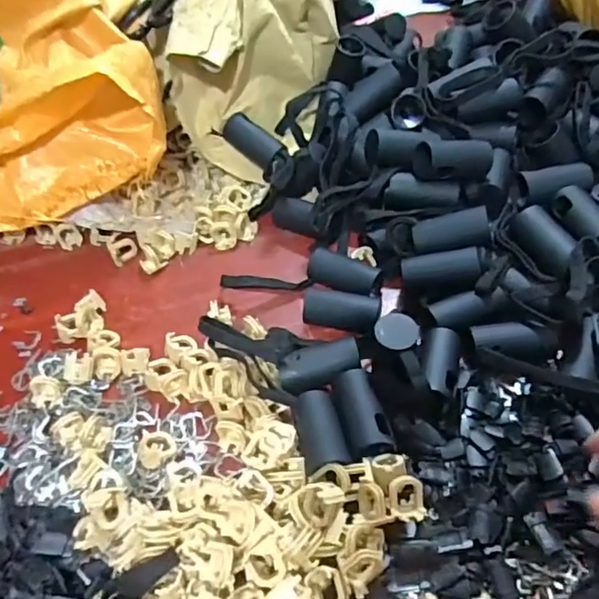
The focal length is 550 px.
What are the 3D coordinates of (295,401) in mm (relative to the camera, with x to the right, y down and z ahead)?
(-3, 72, 393)

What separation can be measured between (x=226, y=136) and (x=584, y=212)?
0.325 metres

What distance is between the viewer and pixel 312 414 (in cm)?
38.2

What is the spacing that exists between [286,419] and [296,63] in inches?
13.50

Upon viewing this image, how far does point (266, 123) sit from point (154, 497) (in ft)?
1.197

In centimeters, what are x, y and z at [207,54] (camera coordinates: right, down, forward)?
(-7.7, -20.6, 46.3)

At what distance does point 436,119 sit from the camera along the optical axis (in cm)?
49.9

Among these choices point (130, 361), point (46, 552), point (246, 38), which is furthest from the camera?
point (246, 38)

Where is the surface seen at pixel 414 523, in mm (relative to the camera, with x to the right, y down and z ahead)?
(71, 137, 337)

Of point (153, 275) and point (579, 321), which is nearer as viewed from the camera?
point (579, 321)

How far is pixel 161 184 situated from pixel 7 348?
21.4cm

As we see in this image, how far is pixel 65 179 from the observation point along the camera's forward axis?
21.22 inches

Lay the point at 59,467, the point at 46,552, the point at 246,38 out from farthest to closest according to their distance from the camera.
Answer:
1. the point at 246,38
2. the point at 59,467
3. the point at 46,552

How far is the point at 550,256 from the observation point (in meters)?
0.429

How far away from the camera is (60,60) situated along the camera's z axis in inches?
20.50

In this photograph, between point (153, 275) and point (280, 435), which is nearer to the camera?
point (280, 435)

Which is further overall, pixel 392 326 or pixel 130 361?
pixel 130 361

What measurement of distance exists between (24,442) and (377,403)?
0.865 ft

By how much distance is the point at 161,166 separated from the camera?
1.845 feet

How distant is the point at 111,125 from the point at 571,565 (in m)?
0.511

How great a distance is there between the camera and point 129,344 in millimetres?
466

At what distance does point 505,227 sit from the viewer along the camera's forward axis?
17.84 inches

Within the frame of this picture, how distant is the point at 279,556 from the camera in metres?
0.316
